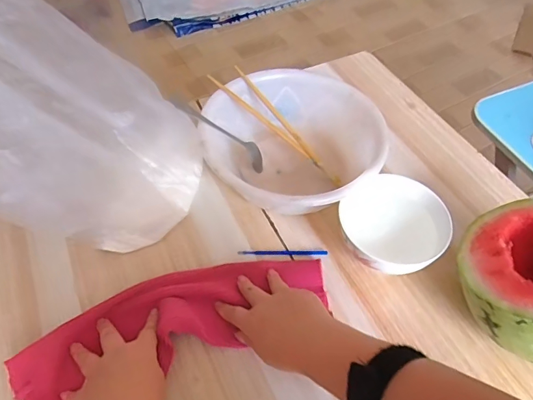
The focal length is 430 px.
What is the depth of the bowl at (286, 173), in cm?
59.3
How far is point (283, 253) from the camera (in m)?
0.53
